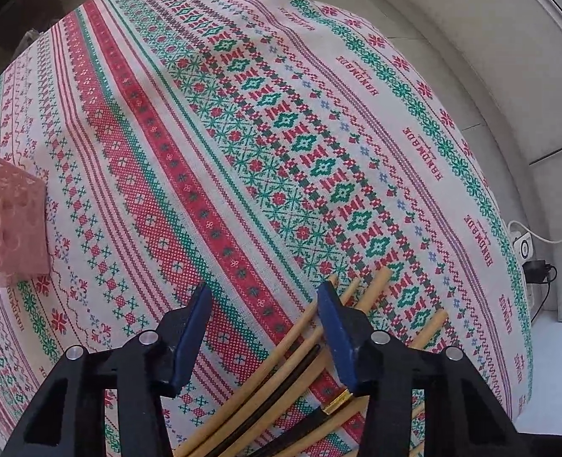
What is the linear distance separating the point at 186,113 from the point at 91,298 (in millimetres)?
127

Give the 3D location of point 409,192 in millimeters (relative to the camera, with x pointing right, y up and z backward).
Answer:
(79, 22, -145)

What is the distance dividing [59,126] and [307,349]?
22.2 centimetres

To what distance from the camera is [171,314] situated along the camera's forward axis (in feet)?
0.299

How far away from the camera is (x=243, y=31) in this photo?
0.145 meters

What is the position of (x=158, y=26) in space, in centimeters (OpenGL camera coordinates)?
(-9.6, 16.2, -14.3)

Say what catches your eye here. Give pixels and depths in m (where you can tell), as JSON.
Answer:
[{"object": "gold band", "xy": [336, 402]}, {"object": "patterned tablecloth", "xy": [191, 151], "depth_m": 0.137}]

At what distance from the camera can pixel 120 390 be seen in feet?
0.166

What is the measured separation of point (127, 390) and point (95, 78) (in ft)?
0.664

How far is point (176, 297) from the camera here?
126mm

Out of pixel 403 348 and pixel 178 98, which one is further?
pixel 178 98

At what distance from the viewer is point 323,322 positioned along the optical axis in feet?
0.357

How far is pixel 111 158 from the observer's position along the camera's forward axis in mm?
133

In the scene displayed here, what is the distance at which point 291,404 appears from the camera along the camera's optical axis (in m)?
0.120

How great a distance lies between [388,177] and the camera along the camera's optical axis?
0.474ft

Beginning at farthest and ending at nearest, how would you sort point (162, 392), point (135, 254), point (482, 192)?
point (482, 192) > point (135, 254) > point (162, 392)

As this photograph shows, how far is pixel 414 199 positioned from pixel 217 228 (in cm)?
11.7

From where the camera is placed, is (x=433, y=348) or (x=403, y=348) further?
(x=433, y=348)
